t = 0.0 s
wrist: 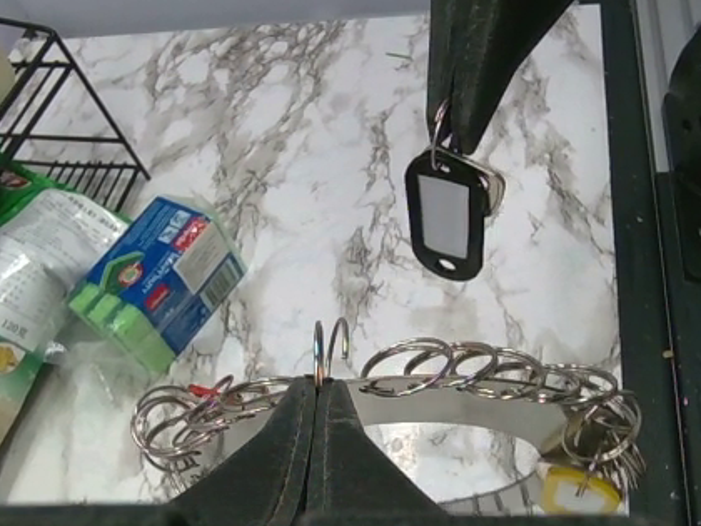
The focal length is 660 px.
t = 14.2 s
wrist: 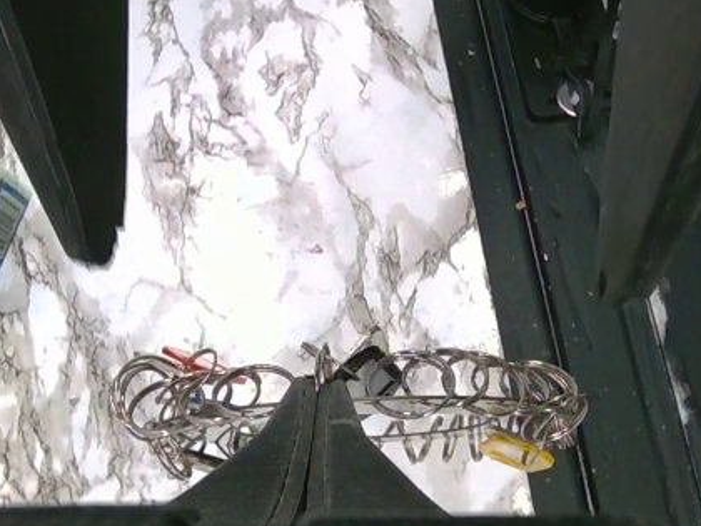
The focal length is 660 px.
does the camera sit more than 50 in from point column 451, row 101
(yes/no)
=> No
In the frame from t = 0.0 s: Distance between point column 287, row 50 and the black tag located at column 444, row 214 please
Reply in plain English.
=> Best guess: 24 in.
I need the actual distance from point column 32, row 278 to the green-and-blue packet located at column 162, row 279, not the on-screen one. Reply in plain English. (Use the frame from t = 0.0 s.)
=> Around 4 in, point to point.
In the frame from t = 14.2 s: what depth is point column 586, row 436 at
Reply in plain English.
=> 16 in from the camera.
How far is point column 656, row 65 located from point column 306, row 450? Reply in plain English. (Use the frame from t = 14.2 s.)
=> The distance is about 3 in.
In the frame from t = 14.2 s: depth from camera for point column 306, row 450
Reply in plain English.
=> The depth is 4 in.
